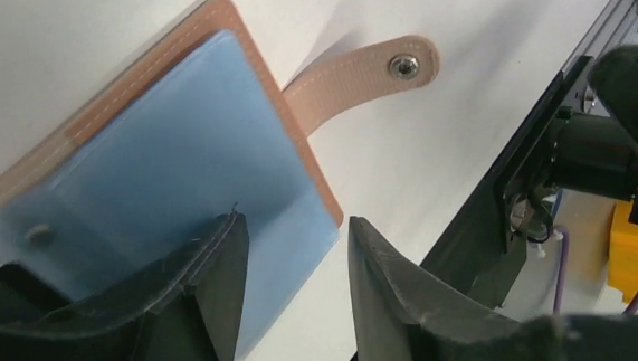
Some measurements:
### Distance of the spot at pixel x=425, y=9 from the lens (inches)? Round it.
Roughly 9 inches.

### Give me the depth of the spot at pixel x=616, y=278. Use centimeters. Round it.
Roughly 75 centimeters.

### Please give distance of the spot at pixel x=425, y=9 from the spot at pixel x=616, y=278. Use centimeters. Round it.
Roughly 71 centimeters.

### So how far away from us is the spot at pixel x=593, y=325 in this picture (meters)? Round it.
Roughly 0.03 meters.

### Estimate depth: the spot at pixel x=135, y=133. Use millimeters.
Roughly 122 millimeters.

